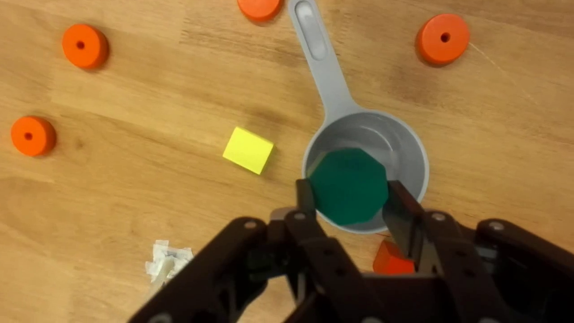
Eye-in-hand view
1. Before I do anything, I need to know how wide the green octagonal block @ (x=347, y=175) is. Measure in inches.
~1.5 in
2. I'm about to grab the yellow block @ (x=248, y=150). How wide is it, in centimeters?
~3.5 cm
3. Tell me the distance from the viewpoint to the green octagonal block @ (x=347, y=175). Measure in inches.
~6.2 in
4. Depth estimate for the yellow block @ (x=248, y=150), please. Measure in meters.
~0.261 m
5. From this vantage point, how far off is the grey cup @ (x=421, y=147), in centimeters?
~21.5 cm
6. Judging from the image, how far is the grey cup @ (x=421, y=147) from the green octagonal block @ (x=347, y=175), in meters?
~0.083 m
